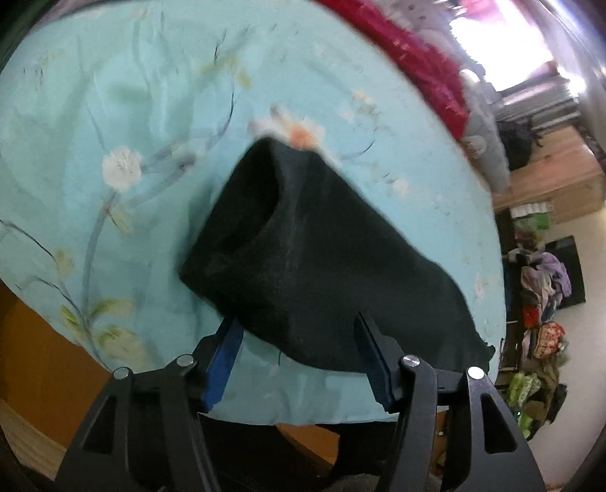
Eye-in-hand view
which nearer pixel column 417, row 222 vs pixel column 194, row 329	Pixel column 194, row 329
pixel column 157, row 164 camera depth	127mm
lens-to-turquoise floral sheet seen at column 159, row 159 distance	128mm
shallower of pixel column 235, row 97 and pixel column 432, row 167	Pixel column 235, row 97
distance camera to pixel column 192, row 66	153mm
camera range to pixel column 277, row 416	147mm
